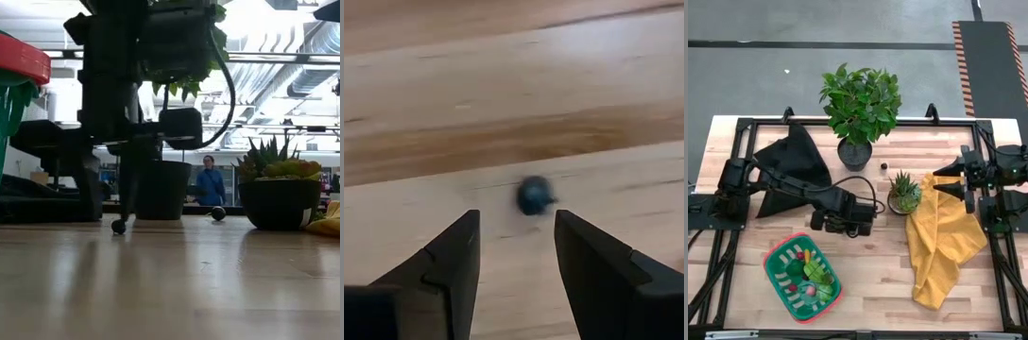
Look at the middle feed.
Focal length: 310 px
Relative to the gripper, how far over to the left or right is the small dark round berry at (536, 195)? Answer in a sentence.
That's 0.006 m right.
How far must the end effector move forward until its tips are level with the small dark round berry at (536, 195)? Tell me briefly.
About 0.011 m.
